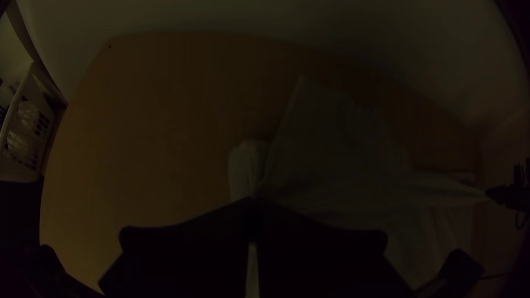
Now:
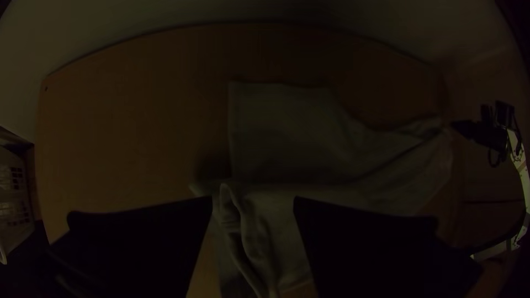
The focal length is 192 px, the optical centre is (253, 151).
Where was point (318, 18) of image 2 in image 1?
[373, 62]
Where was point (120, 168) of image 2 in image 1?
[157, 136]
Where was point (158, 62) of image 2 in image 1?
[226, 59]
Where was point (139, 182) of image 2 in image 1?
[172, 155]
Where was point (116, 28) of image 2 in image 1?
[195, 19]
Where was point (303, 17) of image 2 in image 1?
[360, 58]
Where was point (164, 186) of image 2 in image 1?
[198, 167]
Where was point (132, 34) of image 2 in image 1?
[207, 31]
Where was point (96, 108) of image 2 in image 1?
[154, 79]
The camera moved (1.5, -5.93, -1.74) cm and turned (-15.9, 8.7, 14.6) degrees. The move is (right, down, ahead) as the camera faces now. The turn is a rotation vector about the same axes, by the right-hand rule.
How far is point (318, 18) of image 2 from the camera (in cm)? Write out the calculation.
In image 1: (373, 62)
Lens distortion: too large to triangulate
Depth by eye ≈ 27.5 cm
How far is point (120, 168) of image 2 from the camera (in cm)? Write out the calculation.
In image 1: (157, 136)
Lens distortion: too large to triangulate
Depth by eye ≈ 19.5 cm
